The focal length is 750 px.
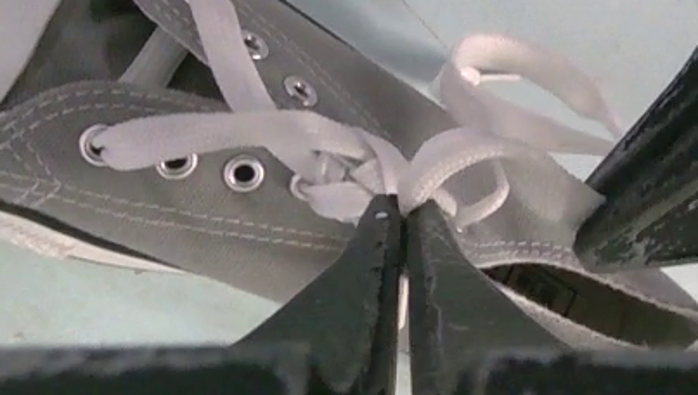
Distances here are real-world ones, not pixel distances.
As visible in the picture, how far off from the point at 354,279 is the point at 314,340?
0.020 meters

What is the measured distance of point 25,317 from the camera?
0.667ft

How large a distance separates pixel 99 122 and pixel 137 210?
22mm

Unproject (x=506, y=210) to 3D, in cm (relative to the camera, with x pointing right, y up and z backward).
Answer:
(4.0, -0.3, -18.9)

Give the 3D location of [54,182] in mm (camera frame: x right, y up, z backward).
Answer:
(-64, 4, -170)

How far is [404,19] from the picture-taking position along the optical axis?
25.2 cm

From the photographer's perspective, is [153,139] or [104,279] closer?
[153,139]

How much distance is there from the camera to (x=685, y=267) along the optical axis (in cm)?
29.0

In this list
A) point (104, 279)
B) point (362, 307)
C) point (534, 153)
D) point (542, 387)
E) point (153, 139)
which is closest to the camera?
point (542, 387)

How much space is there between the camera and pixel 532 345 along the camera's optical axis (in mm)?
78

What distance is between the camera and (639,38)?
29.3 cm

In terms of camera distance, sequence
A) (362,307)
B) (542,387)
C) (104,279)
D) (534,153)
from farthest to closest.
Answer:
(104,279)
(534,153)
(362,307)
(542,387)

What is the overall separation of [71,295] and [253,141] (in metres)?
0.076

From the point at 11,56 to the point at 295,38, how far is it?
0.065 m

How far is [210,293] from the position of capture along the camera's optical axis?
22.1 centimetres

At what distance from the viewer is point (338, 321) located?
3.44 inches

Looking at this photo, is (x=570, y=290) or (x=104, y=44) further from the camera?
(x=570, y=290)

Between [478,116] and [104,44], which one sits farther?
[478,116]

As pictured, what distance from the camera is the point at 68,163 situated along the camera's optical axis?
17.0 centimetres

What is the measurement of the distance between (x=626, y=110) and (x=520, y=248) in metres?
0.124

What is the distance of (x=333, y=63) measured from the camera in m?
0.195

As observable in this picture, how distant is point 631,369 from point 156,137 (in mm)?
141

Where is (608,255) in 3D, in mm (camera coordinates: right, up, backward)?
(47, -10, -132)
